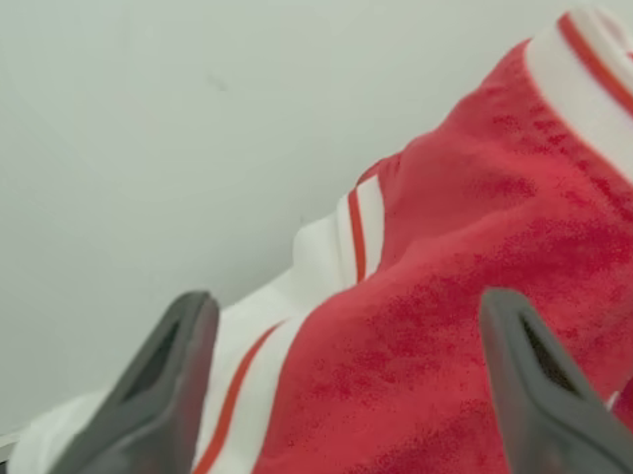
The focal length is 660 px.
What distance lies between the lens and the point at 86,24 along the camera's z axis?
58.2cm

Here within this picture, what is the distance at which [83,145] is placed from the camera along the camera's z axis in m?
0.623

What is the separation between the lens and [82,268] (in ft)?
2.208

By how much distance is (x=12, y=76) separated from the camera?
1.837 ft

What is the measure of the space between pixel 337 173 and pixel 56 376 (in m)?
0.413

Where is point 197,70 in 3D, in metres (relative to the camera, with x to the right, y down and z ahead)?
(-0.119, -0.168, 0.669)

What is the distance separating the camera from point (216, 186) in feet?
2.431

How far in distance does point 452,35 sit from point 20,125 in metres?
0.569

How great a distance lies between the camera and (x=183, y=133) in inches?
27.00

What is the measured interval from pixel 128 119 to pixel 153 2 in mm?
112

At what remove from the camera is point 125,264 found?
2.309ft

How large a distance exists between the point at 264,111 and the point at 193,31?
12.7cm

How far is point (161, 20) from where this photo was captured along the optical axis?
2.048ft

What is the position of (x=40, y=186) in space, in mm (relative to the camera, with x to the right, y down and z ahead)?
(-254, -46, 611)

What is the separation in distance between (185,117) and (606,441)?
0.647 metres

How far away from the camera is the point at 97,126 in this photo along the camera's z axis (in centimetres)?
62.4

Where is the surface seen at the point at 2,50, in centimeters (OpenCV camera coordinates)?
(-25.9, -15.4, 54.6)
